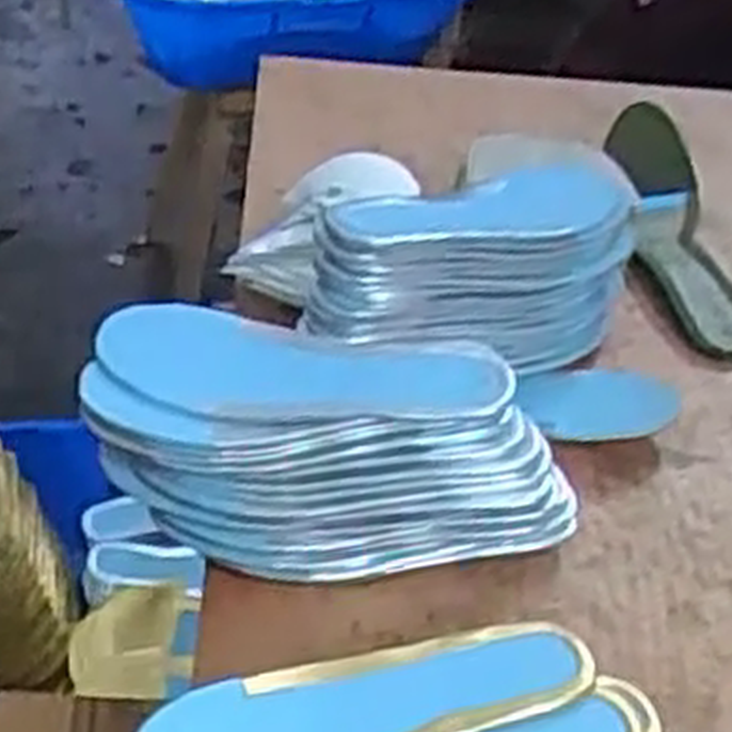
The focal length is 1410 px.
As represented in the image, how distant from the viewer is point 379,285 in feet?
3.10

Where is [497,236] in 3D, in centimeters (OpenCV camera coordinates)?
(8.8, -8.7, 96.8)

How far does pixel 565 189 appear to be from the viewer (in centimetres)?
101.9

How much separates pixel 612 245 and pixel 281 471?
0.34 metres

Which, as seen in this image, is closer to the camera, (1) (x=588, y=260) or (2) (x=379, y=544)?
(2) (x=379, y=544)

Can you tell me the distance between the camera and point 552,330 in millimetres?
1029

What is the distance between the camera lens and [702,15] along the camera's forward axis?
180.1 centimetres

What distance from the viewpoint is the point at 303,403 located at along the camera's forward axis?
83.7 centimetres

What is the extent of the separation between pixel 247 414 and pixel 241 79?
1.07m

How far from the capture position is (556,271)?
1.00 meters

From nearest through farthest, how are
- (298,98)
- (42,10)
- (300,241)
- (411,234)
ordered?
(411,234) → (300,241) → (298,98) → (42,10)

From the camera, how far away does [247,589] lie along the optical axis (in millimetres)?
847

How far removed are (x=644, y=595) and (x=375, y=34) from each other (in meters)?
1.11

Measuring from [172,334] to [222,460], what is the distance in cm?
10.0

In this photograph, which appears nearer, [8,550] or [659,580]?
[659,580]

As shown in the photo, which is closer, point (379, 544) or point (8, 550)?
point (379, 544)

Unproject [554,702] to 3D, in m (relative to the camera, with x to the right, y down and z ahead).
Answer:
(0.097, 0.174, 0.738)

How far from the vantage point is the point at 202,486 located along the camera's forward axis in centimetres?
83.1

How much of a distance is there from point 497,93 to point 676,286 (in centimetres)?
32.0

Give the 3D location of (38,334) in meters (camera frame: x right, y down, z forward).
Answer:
(-0.500, -0.049, 2.132)

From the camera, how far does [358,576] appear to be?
866mm

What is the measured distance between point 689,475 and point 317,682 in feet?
1.18

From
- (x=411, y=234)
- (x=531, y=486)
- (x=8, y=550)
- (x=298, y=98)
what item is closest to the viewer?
(x=531, y=486)
